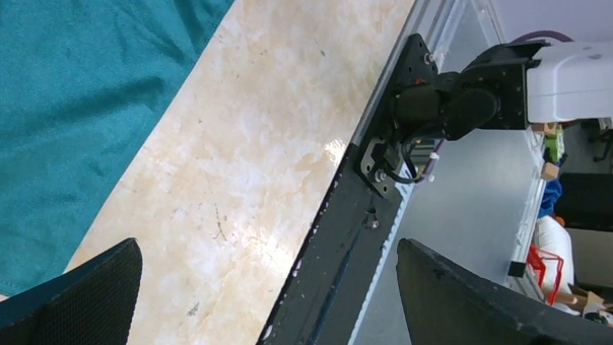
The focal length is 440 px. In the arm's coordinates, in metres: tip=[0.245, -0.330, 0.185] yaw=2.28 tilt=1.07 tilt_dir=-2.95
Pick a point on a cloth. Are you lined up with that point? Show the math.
Cloth: at (18, 54)
Where the gripper would land if it went straight down: (88, 223)
Offset right in the picture ≈ -0.041 m
Offset up in the picture ≈ 0.096 m
Picture right, in the arm's axes = (cos(yaw), sin(yaw)) = (cos(2.28), sin(2.28)) = (-0.651, 0.759)
Picture up, in the arm's axes = (-sin(yaw), cos(yaw)) = (-0.759, -0.651)
Move = offset right × picture right + offset up × picture up = -0.041 × (-0.651, 0.759) + 0.096 × (-0.759, -0.651) = (-0.046, -0.094) m
New position = tip + move = (0.245, -0.330) + (-0.046, -0.094) = (0.199, -0.424) m
Distance to move = √((-0.046)² + (-0.094)²) = 0.105 m
Lined up (within 0.02 m)? 0.105 ≥ 0.02, so no
